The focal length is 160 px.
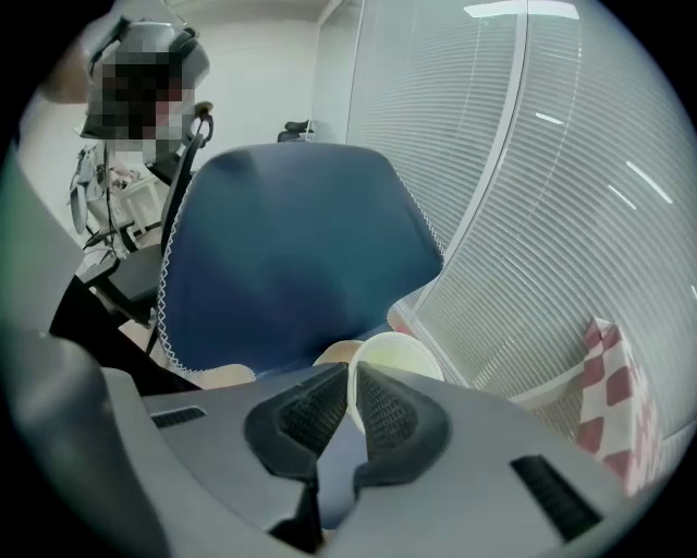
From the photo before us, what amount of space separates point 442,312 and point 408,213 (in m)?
0.66

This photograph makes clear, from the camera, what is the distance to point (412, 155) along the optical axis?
25.65 inches

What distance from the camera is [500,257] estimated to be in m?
0.45

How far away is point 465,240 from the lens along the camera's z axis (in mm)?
561

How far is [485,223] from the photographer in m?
0.47

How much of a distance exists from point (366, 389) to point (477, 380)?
87.9 centimetres

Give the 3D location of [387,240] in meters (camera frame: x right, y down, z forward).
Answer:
(0.059, -0.066, 0.270)

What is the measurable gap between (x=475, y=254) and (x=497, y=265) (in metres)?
0.09

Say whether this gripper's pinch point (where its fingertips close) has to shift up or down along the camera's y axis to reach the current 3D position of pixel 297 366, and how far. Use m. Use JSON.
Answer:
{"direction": "down", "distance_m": 0.144}

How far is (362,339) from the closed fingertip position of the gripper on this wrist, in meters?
0.33

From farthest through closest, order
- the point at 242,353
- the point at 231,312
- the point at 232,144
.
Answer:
the point at 232,144 → the point at 242,353 → the point at 231,312

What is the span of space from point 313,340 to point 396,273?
0.22m

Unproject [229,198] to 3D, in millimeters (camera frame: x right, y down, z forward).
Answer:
(-137, -91, 149)

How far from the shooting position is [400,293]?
0.38 metres

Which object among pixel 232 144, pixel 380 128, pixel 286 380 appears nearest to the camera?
pixel 286 380

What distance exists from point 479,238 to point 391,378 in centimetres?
64.8

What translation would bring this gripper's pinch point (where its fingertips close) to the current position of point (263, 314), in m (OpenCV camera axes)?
(-0.120, -0.004, 0.111)

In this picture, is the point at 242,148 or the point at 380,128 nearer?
the point at 242,148

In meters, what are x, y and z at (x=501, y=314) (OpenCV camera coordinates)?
(0.549, 0.127, 0.479)

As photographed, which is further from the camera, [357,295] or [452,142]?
[452,142]

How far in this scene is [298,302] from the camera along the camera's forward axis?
246 mm

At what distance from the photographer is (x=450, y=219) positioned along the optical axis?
0.59 meters

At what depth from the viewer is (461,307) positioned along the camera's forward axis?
0.65 m

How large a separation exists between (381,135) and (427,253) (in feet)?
3.00

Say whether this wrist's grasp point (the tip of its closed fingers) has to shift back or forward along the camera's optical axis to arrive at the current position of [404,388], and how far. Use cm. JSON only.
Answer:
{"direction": "back", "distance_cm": 3.3}

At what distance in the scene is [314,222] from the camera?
204mm

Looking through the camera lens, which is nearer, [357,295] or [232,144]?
[357,295]
